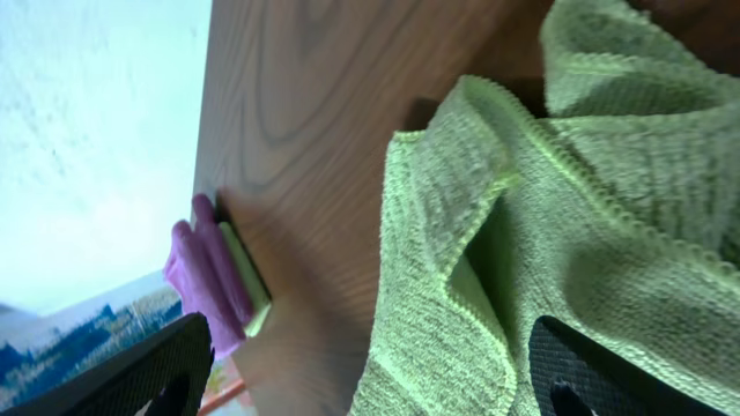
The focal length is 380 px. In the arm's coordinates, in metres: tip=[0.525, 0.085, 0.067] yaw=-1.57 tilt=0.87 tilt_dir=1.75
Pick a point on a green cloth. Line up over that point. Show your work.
Green cloth: pixel (599, 249)
Going straight down, the gripper lands at: (498, 249)
Gap right in the image: about 0.028 m
Gap up in the image: about 0.020 m
Image right, in the arm's axes = (cos(yaw), sin(yaw)) = (cos(-1.57), sin(-1.57)) = (0.001, -1.000)
Image up, in the arm's axes = (-sin(yaw), cos(yaw)) = (1.000, 0.001)
Move = gap right * image right + gap up * image up = 0.028 * (0.001, -1.000) + 0.020 * (1.000, 0.001) = (0.020, -0.028) m
New position = tip + move = (0.525, 0.085) + (0.020, -0.028) = (0.545, 0.057) m
Distance to move = sqrt(0.020^2 + (-0.028)^2) = 0.034 m
Lined up before moving (within 0.02 m)? 0.034 >= 0.02, so no
